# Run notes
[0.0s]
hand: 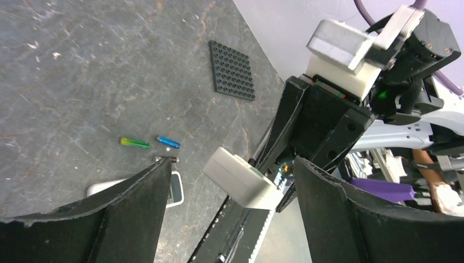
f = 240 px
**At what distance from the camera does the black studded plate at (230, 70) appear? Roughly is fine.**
approximately 56 centimeters

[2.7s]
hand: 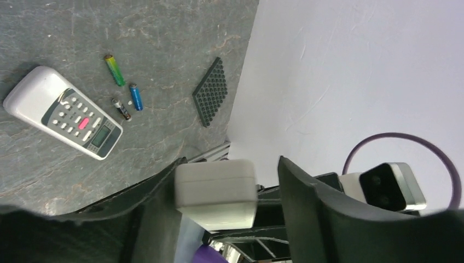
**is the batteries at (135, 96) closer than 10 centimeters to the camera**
no

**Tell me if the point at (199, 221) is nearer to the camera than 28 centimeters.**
yes

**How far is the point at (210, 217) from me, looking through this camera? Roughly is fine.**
approximately 12 centimeters

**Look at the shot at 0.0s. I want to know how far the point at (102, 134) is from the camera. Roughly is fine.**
approximately 33 centimeters

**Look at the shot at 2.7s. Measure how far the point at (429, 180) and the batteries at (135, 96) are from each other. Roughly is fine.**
approximately 82 centimeters

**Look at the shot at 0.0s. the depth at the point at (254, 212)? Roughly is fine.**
approximately 51 centimeters

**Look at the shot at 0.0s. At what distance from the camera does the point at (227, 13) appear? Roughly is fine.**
approximately 63 centimeters

